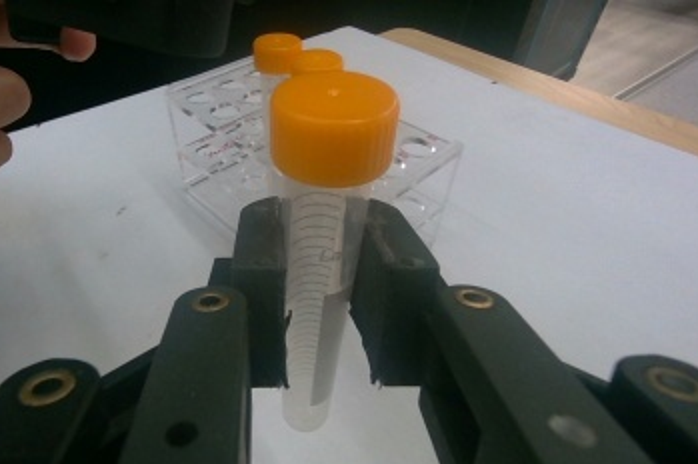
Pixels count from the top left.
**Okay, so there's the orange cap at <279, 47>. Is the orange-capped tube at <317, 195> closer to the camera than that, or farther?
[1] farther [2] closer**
[2] closer

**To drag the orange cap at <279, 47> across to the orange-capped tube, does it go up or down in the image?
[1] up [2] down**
[2] down

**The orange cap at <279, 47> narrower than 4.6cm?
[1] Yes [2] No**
[1] Yes

